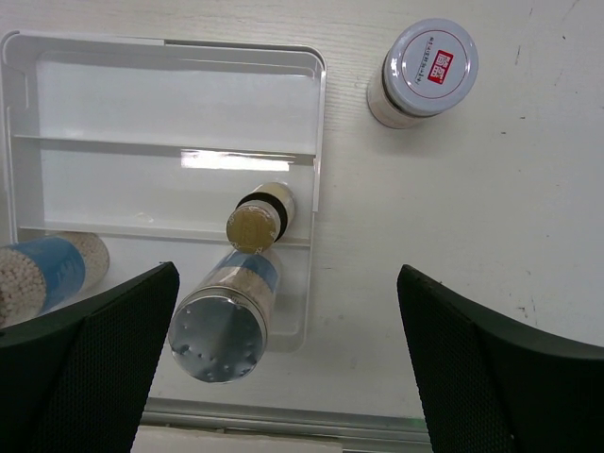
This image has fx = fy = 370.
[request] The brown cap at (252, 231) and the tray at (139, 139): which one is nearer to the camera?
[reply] brown cap
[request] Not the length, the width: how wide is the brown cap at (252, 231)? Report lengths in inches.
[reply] 1.1
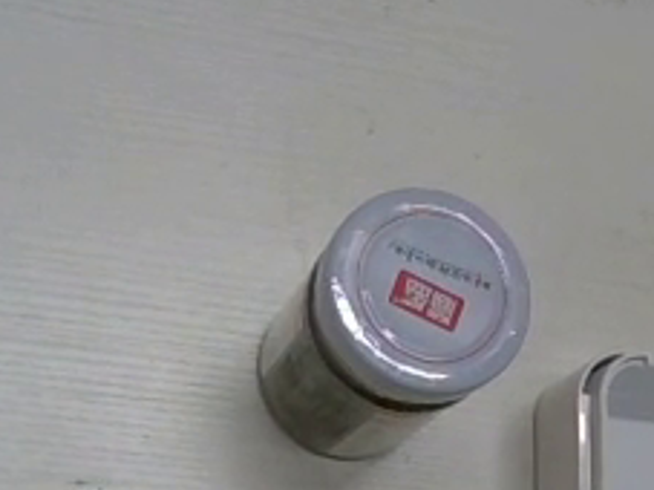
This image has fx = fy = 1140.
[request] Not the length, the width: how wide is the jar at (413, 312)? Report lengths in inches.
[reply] 2.2
